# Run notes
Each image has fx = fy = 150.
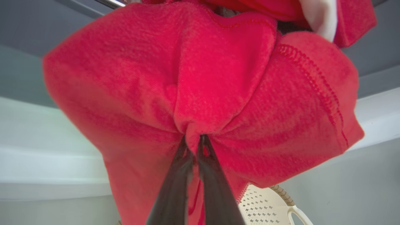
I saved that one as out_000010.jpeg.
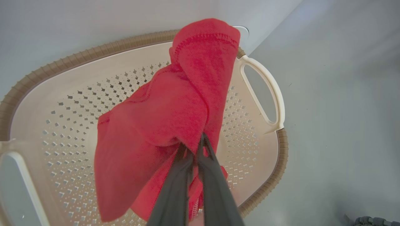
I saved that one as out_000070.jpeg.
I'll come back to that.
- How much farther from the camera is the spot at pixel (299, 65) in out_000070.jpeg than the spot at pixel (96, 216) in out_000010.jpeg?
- 0.172 meters
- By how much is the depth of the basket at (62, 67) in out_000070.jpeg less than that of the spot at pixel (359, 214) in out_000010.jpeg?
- 0.220 meters
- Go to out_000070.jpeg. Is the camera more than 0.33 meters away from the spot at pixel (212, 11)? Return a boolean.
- false
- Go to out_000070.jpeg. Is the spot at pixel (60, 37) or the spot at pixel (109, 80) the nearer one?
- the spot at pixel (60, 37)
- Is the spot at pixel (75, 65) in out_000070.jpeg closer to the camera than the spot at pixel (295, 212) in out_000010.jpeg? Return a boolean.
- true
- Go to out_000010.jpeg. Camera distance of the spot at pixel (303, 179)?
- 0.394 meters
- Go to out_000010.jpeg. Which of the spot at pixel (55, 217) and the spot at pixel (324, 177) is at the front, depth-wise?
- the spot at pixel (55, 217)
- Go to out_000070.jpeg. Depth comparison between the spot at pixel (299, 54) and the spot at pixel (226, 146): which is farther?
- the spot at pixel (299, 54)
